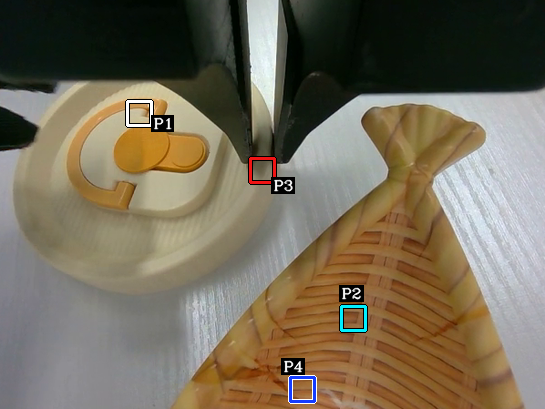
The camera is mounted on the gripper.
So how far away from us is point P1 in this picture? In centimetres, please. 15.9cm
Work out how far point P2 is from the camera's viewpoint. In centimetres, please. 10.9cm
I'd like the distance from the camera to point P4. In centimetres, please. 10.9cm
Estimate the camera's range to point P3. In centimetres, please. 14.1cm
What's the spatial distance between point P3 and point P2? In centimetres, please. 6.5cm
